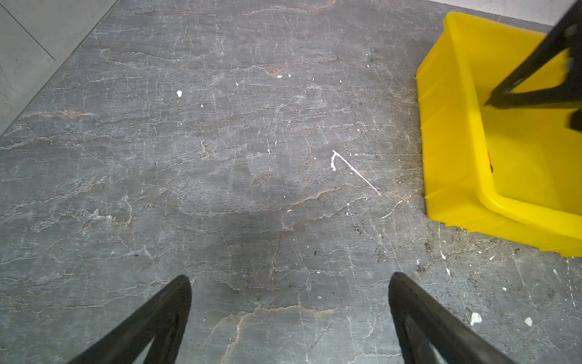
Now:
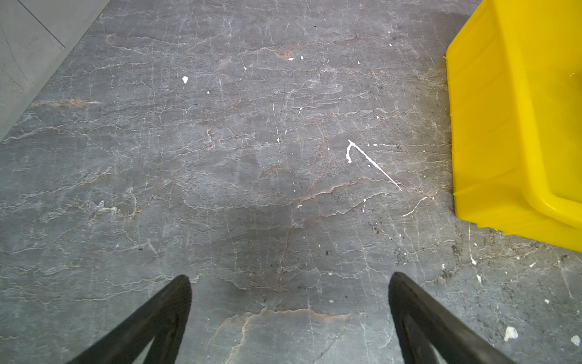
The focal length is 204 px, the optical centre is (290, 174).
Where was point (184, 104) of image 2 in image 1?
[179, 117]
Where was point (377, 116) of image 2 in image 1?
[358, 129]
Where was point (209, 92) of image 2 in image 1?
[203, 105]
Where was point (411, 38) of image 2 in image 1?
[386, 61]
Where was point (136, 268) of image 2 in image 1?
[132, 274]
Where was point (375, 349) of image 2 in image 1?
[359, 340]
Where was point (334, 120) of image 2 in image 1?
[319, 132]
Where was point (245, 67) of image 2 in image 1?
[237, 83]
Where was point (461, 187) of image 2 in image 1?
[430, 191]
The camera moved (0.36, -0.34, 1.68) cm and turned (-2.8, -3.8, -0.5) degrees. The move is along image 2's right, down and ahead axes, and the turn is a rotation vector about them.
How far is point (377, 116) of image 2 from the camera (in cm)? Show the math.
Match in image 1: (358, 129)
Lens distortion: small
Without the rotation = (358, 129) rotated by (2.8, 3.8, 0.5) degrees = (375, 118)
Parallax in x = 375 − 377 = -2 px, too small to triangulate
Depth ≈ 23.0 cm
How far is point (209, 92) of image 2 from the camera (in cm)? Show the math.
Match in image 1: (203, 105)
Lens distortion: small
Without the rotation = (203, 105) rotated by (2.8, 3.8, 0.5) degrees = (218, 95)
Parallax in x = 218 − 209 = 9 px, too small to triangulate
Depth ≈ 23.3 cm
